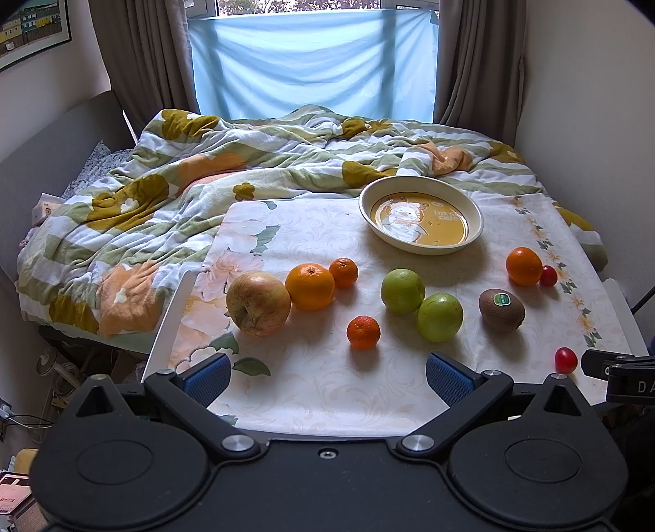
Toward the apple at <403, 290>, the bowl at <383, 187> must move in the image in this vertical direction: down.
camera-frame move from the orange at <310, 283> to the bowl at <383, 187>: 4.5 inches to the right, 6.5 inches up and 6.4 inches forward
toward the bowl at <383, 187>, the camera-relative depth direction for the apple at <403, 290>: farther
